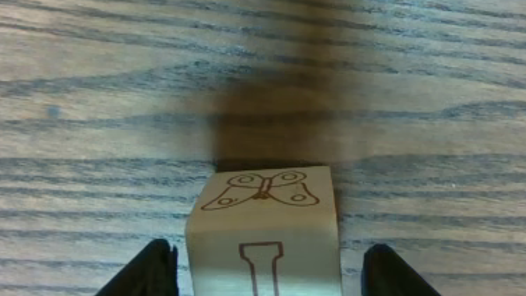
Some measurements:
The lateral move that lines the hand up with the smooth butterfly cube is 0.3 centimetres left.
For the arm to point straight at the smooth butterfly cube, its up/down shift in the gripper's own frame is 1.3 centimetres up.
